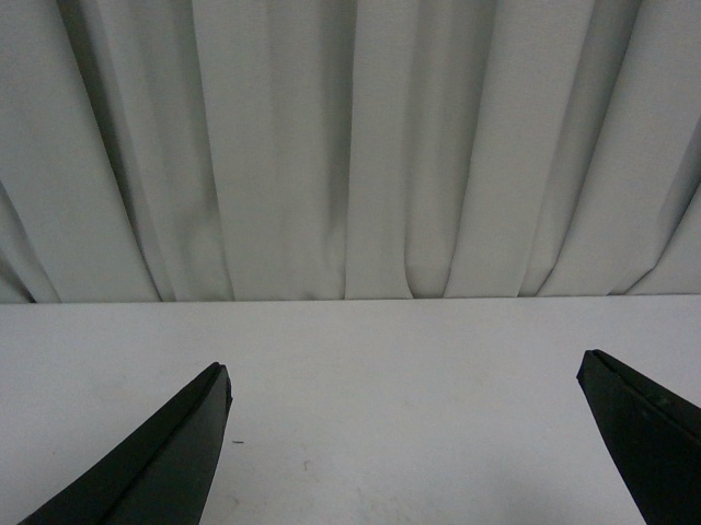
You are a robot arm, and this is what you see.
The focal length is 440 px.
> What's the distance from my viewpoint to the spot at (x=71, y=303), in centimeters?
~57.3 cm
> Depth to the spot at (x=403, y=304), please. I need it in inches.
~22.2 in
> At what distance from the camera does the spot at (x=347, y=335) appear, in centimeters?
~51.2 cm
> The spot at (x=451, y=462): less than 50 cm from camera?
yes
